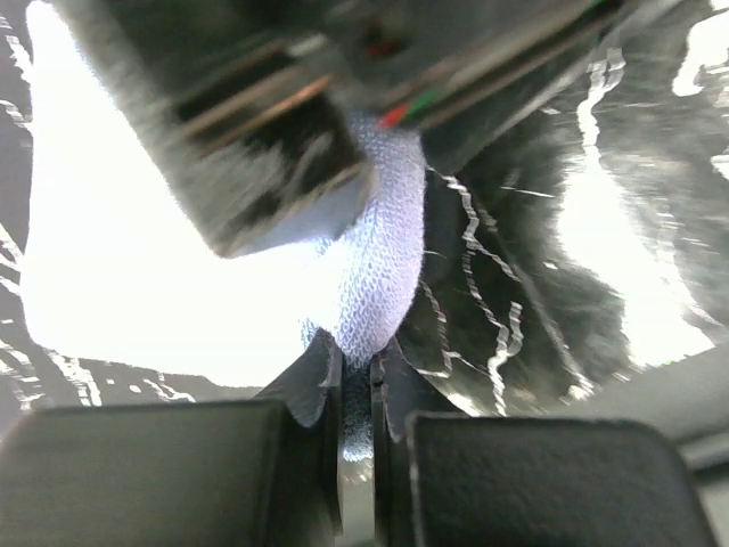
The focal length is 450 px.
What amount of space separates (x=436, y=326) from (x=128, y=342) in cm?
12.3

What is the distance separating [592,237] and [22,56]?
24.5 centimetres

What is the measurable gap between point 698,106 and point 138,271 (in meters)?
0.191

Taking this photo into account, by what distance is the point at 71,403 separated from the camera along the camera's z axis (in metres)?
0.226

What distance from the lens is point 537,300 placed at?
14.9cm

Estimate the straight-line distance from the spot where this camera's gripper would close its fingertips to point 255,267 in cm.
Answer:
4.2

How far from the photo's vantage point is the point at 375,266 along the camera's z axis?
4.61 inches

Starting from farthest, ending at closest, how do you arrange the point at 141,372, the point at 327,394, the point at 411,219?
1. the point at 141,372
2. the point at 411,219
3. the point at 327,394

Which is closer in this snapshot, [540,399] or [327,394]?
[327,394]

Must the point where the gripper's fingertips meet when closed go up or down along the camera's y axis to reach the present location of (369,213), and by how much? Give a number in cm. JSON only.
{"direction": "up", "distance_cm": 3.6}

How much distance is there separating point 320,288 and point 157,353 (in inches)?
3.66

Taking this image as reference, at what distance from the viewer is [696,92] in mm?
126

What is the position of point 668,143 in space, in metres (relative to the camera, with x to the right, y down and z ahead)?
(0.089, -0.040, 0.130)

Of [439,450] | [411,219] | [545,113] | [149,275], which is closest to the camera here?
[439,450]

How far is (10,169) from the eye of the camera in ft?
0.683

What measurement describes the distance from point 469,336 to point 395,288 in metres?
0.052

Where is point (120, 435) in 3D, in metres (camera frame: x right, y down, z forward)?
(-0.018, 0.012, 0.032)

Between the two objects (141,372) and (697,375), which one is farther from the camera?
(141,372)

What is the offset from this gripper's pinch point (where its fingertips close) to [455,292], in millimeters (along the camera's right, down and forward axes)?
(33, -14, 8)

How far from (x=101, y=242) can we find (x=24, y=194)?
81mm

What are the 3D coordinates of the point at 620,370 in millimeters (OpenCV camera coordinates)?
(84, 31, 145)

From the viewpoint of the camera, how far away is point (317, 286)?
0.122 meters

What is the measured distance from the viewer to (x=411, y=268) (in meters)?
0.120

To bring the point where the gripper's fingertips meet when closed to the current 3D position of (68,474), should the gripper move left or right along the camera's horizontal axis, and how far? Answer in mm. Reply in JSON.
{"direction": "left", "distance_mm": 19}

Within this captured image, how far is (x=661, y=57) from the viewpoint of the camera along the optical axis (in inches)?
4.99

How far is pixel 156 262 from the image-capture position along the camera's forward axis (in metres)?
0.162
